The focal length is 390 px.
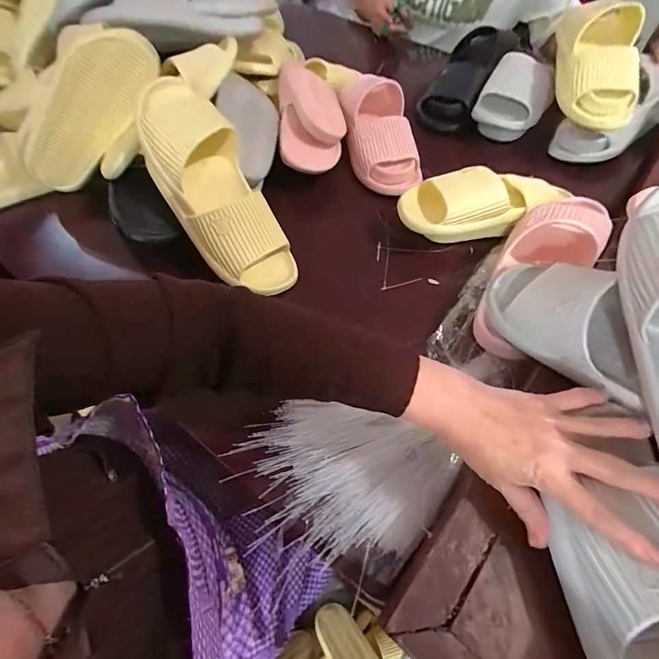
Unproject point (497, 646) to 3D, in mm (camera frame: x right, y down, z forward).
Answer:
(121, 229, 284)

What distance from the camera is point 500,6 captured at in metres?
0.95

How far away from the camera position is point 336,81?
0.79m

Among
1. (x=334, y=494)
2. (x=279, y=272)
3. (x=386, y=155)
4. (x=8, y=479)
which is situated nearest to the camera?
(x=8, y=479)

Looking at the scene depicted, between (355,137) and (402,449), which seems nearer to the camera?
(402,449)

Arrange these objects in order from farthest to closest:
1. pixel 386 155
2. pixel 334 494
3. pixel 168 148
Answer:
1. pixel 386 155
2. pixel 168 148
3. pixel 334 494

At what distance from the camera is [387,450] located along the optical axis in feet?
1.34

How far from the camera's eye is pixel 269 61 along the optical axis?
0.71 meters

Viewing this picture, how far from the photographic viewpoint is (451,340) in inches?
19.78

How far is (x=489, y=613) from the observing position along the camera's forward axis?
294 millimetres

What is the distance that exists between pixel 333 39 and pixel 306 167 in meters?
0.56

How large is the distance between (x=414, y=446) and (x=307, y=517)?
13.1cm

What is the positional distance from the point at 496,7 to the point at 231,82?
73.8 cm

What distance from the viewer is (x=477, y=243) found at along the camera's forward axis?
1.933 ft

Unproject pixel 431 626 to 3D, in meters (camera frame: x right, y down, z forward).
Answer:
(0.075, 0.219, 0.290)

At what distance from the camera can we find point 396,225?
23.76 inches

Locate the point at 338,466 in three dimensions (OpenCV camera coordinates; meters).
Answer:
(0.009, 0.140, 0.401)

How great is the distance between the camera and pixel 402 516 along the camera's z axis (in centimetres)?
37.9

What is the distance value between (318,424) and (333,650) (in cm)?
71.7

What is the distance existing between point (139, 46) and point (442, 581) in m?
0.68

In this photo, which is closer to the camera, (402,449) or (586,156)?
(402,449)

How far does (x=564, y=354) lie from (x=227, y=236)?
401 millimetres

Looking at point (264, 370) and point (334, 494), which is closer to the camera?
point (264, 370)
